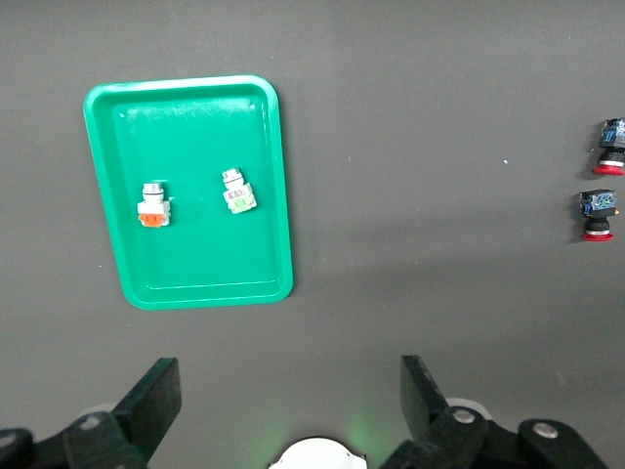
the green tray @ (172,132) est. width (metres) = 0.265
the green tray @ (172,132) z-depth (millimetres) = 546
